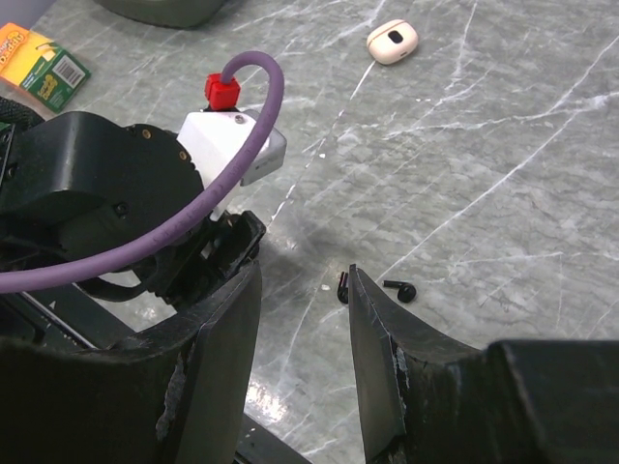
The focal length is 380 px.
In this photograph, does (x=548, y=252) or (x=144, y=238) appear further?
(x=548, y=252)

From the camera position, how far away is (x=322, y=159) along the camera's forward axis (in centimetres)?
40.9

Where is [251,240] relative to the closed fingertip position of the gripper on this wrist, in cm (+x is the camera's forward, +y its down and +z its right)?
(12.7, -1.1, -4.1)

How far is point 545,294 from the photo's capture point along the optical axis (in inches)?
12.92

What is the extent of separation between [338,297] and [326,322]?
2.5 cm

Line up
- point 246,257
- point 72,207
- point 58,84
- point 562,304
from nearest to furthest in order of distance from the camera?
point 72,207
point 246,257
point 562,304
point 58,84

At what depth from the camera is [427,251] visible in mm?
357

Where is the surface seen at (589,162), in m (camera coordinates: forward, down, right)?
(0.360, -0.064, 0.261)

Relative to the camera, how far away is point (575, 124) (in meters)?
0.374

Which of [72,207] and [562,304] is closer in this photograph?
[72,207]

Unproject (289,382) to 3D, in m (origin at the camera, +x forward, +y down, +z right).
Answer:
(0.340, 0.137, -0.024)

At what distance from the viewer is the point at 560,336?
0.315 m

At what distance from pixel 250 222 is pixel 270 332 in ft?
0.422

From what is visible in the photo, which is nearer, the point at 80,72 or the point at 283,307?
the point at 283,307

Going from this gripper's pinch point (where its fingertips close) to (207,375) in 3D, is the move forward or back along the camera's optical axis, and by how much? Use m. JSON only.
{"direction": "back", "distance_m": 0.068}

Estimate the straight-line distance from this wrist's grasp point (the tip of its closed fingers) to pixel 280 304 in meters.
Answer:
0.223

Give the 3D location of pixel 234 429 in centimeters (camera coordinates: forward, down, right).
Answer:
(10.7, 5.7, -2.3)

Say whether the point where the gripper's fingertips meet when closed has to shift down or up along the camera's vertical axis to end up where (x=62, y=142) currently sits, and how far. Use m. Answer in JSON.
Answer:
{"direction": "up", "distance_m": 0.051}

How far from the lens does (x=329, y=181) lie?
0.399 m

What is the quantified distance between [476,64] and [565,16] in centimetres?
11.3

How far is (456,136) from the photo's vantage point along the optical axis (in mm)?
391

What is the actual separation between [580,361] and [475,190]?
0.365 metres

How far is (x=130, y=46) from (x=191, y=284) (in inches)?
15.96

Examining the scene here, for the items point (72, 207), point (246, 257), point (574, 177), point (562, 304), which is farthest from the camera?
point (574, 177)

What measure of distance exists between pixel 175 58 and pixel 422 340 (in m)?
0.526

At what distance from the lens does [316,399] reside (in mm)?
331

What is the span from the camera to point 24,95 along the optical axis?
0.517 meters
